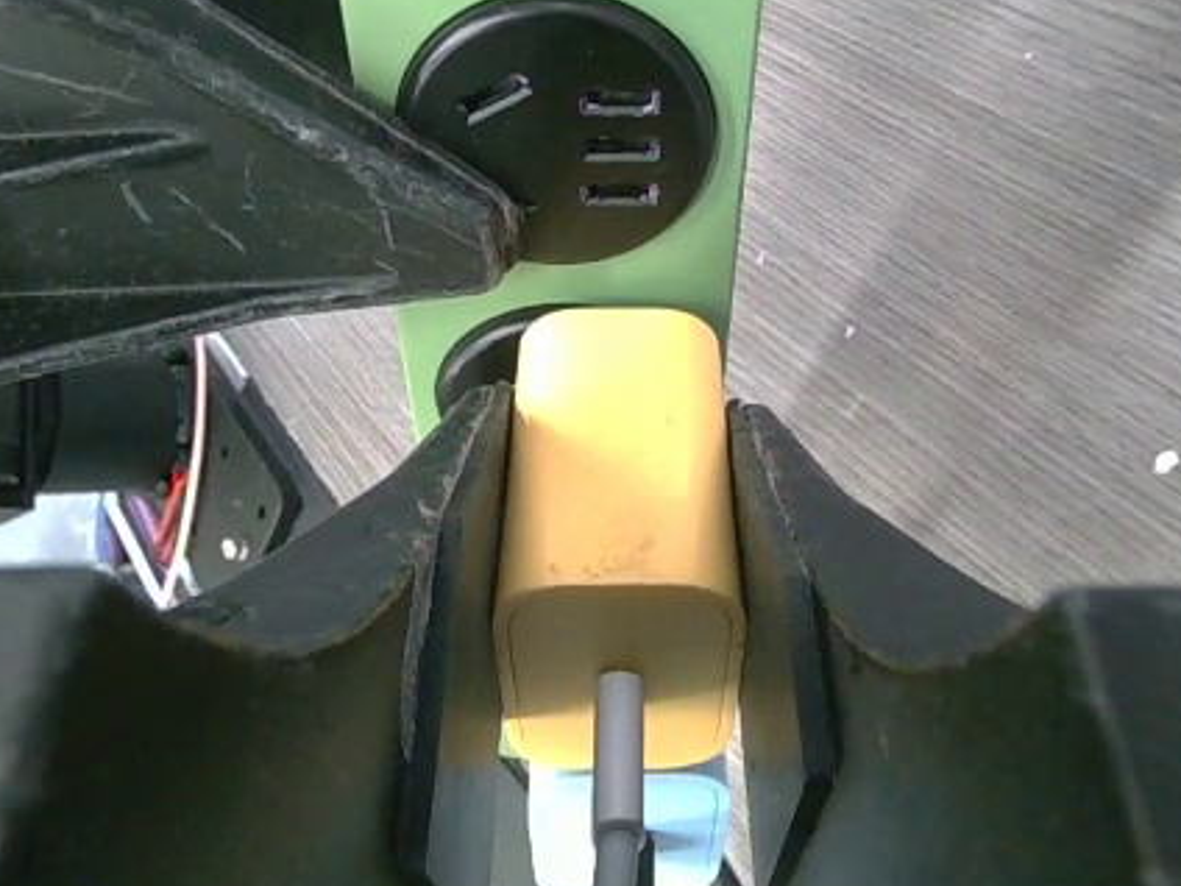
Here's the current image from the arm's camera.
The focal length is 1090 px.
Determine the physical width of the socket at x=561, y=93.
(A) 34 millimeters
(B) 75 millimeters
(C) 16 millimeters
(D) 163 millimeters
A
I'd like the distance from the camera to the yellow cube charger at x=622, y=580.
(A) 114 millimeters
(B) 230 millimeters
A
